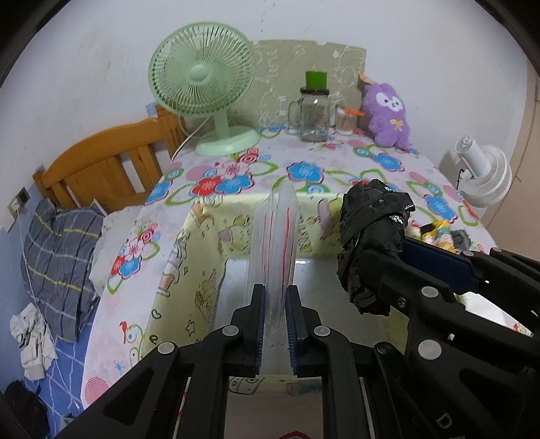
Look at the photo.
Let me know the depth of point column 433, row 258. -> 8.2 centimeters
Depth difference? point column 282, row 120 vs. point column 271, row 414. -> 47.4 centimeters
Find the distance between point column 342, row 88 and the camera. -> 51.8 centimeters
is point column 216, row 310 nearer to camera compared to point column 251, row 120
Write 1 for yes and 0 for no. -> 1
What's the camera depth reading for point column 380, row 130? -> 47.8 centimeters
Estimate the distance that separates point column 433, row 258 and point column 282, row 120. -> 61.1 centimeters
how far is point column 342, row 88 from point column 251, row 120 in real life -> 30.1 centimeters
